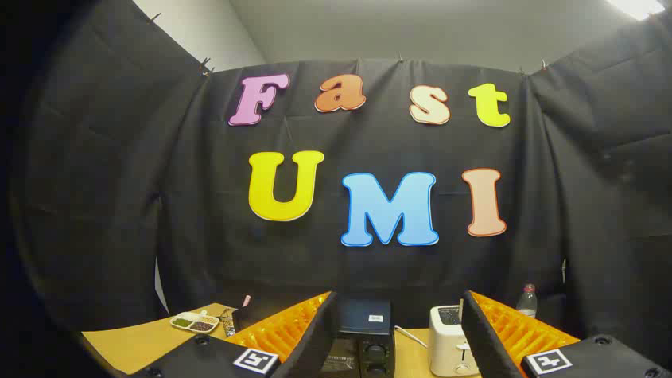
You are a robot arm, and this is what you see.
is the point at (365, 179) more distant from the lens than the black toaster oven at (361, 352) yes
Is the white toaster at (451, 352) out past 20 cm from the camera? yes
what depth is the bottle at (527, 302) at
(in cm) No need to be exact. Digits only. 45
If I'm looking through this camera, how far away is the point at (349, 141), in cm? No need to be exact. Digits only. 95
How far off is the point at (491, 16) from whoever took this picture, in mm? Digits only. 1076
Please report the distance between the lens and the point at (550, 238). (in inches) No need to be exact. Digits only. 27
